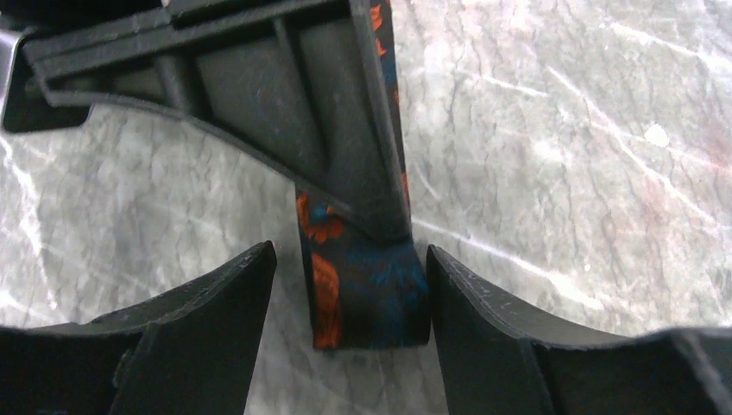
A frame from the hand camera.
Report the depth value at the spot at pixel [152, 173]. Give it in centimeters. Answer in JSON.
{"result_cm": 16.8}

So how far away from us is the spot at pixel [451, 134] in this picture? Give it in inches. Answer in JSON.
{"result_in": 6.6}

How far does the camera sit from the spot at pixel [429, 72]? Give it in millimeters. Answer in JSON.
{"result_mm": 175}

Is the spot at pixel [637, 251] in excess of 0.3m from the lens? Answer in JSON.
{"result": false}

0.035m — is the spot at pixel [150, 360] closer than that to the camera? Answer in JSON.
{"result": false}

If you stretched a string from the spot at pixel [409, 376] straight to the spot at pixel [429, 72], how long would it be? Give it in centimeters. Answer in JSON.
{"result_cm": 13.4}

